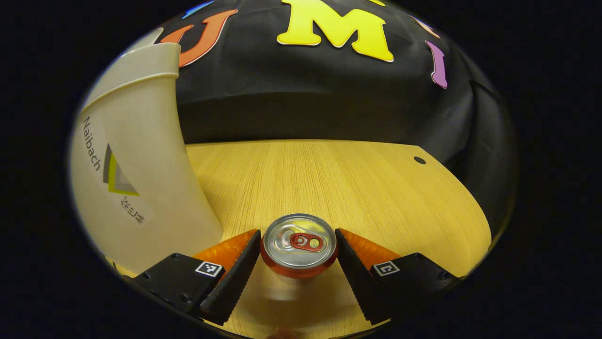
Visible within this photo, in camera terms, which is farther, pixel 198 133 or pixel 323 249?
pixel 198 133

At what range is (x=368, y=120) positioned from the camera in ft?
1.401

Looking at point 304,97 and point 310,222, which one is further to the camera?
point 304,97

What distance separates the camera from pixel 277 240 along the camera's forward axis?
0.112m

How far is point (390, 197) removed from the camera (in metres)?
0.273

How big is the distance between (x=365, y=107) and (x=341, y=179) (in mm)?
275

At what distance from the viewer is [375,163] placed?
384mm

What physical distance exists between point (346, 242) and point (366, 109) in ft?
1.432

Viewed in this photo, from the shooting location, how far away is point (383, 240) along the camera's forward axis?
7.49 inches

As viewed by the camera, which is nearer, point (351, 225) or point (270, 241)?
point (270, 241)

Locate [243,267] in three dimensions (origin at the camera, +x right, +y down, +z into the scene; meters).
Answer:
(-0.042, 0.078, 0.083)

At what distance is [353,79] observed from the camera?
32.2cm

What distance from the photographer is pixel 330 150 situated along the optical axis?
1.428 ft

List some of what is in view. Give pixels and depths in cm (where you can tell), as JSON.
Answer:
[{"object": "white garbage bin", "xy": [136, 179]}, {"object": "red pop can", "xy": [298, 245], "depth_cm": 10.9}, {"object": "wooden desktop", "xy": [329, 179], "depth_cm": 32.4}]

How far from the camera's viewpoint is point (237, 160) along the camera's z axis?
0.372m

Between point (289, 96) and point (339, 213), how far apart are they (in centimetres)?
33.7

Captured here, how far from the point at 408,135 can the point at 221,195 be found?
67.4cm

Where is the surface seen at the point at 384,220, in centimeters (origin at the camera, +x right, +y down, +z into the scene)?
(14.8, 9.6, 22.4)
